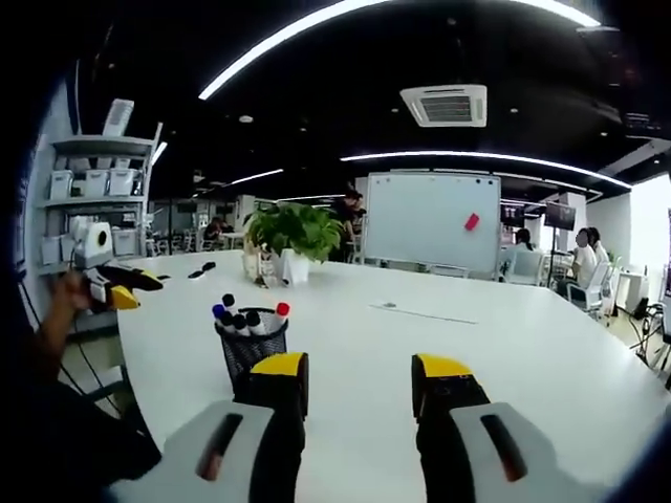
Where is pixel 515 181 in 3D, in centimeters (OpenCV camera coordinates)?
(422.9, -192.2, 432.6)

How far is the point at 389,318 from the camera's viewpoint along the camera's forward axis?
519mm

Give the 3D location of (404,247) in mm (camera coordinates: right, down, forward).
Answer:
(346, -54, 1432)

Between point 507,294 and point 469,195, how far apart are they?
72.5cm

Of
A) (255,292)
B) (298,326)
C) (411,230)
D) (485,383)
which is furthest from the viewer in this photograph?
(411,230)

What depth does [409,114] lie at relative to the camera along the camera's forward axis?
8.468 ft

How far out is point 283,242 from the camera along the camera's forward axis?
0.702 metres

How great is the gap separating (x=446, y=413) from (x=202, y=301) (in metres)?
0.647

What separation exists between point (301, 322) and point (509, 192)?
6.080 meters

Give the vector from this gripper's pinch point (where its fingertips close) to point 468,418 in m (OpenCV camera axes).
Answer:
(0.025, -0.004, -0.080)

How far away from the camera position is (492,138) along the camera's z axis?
268.8 cm

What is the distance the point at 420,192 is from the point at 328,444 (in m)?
1.409

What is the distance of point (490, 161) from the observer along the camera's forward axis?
3.706 meters

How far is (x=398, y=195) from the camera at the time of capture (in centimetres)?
141.5

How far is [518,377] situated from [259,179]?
239.34 inches

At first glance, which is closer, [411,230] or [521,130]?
[411,230]

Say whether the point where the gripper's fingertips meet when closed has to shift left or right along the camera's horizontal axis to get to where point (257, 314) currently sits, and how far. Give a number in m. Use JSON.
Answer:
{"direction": "left", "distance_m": 0.101}

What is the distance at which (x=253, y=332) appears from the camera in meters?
0.191

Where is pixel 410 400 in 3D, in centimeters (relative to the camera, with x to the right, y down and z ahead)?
(7.4, 18.3, 22.9)

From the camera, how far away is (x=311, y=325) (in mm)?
459

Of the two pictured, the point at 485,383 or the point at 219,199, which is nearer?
the point at 485,383

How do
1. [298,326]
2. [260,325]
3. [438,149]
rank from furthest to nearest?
1. [438,149]
2. [298,326]
3. [260,325]

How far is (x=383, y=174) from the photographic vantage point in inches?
57.34

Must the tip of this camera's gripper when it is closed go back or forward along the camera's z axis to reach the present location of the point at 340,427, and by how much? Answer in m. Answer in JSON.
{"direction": "forward", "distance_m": 0.058}

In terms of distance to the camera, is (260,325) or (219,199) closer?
(260,325)

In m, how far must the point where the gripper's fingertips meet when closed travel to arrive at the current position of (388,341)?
0.298

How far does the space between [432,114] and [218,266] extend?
9.036ft
